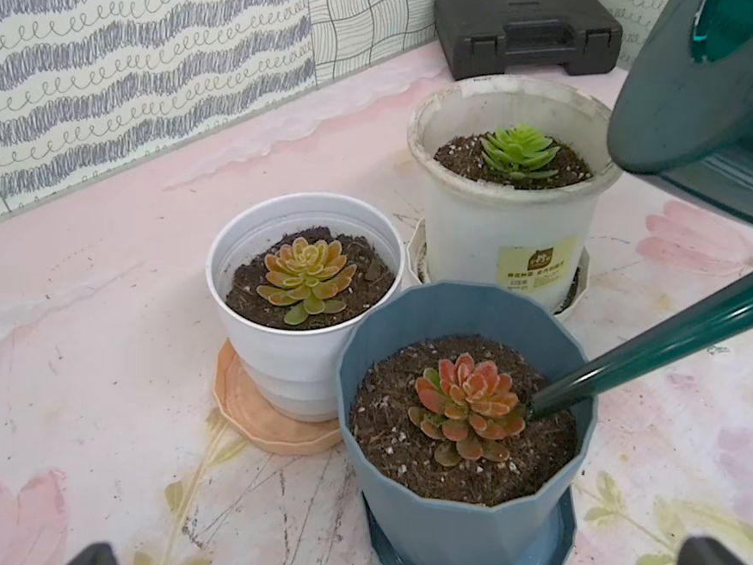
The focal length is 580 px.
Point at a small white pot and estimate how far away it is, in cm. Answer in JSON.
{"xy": [287, 360], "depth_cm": 35.2}
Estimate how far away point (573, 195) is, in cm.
39.2
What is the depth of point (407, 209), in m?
0.613
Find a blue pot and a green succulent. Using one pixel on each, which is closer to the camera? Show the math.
Blue pot: pixel (459, 543), depth ~ 28.1 cm
Green succulent: pixel (517, 148), depth ~ 45.9 cm
Compare the depths: 28.1 < 45.9
Closer to the camera: blue pot
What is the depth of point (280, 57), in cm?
77.9
